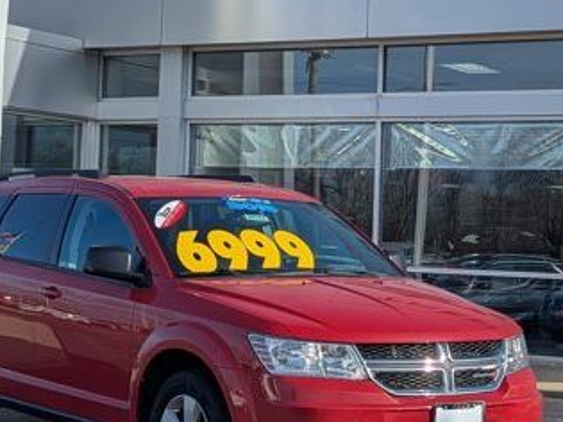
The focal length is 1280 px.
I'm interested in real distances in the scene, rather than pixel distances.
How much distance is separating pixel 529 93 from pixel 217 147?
407 centimetres

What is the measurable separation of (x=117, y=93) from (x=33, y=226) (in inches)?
318

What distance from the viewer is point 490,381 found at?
6.54 metres

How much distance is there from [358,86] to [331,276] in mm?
7419

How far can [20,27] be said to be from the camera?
14984mm

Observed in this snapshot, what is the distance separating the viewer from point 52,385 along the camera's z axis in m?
7.71

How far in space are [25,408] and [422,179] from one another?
7098 mm

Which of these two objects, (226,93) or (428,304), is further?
(226,93)

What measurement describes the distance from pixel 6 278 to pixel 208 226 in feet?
5.00

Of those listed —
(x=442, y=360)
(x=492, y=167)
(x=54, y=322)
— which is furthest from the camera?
(x=492, y=167)

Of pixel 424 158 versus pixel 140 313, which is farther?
pixel 424 158

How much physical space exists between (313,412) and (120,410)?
1.45m

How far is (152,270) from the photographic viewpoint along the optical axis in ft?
23.4

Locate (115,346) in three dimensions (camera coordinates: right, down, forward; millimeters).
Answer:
(-922, 748, 7169)

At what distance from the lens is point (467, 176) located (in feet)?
45.3

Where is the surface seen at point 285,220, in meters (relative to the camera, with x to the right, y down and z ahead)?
(0.02, 0.06, 7.87)

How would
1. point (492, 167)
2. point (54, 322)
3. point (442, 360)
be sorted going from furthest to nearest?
1. point (492, 167)
2. point (54, 322)
3. point (442, 360)

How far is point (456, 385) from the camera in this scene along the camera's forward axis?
6.38 m

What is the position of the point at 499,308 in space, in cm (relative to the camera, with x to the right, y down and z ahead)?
(230, 102, 1347)

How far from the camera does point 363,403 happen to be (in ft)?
20.1

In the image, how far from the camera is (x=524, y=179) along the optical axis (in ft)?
44.2

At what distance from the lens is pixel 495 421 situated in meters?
6.44
